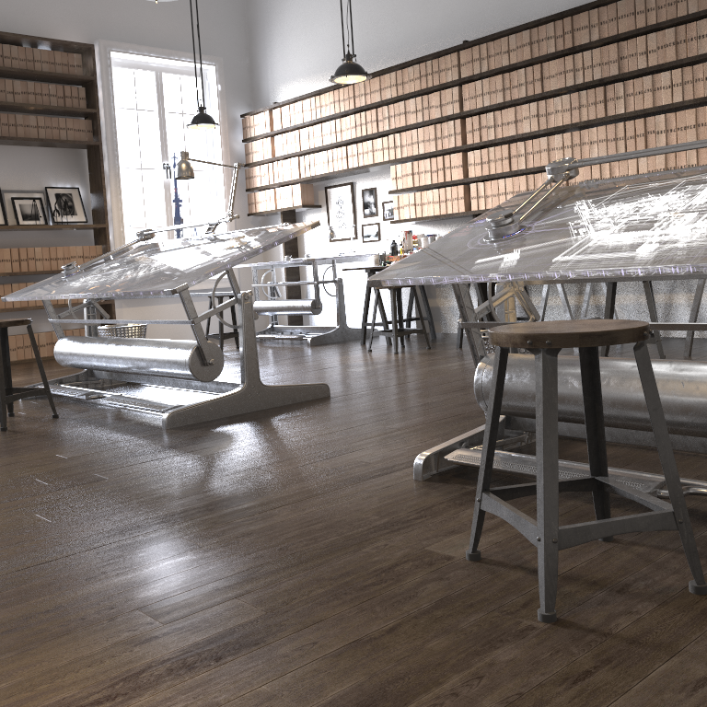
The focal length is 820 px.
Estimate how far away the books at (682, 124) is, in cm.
546.3
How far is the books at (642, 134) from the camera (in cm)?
567.6
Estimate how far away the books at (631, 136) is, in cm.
573.6
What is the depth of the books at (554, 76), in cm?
614.2
